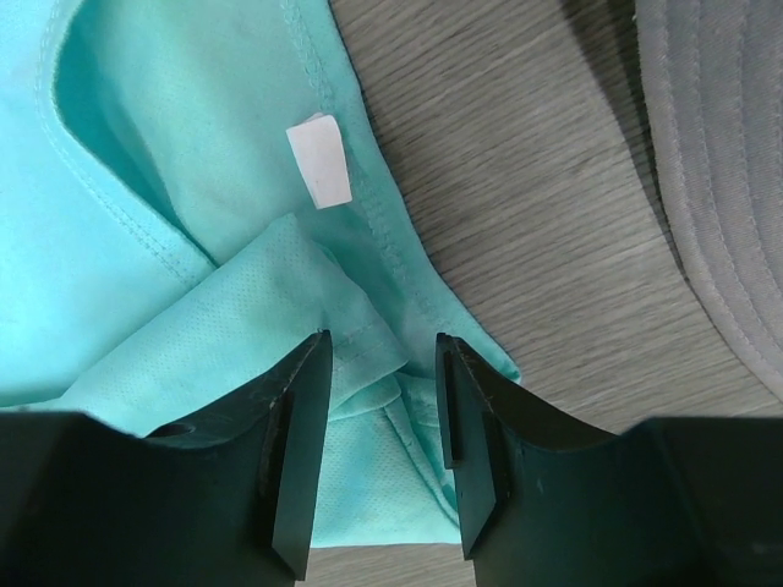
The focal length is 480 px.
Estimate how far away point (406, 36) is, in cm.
13.4
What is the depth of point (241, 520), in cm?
6.6
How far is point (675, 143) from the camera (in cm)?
11.8
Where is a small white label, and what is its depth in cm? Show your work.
Position in the image: (316, 140)
Edges: (308, 119), (338, 204)
Size in the image = sqrt((338 - 308)^2 + (204 - 119)^2) = 90 px
Actual size: about 2.6 cm
Distance = focal length * actual size / size in the image = 480 * 2.6 / 90 = 13.9 cm
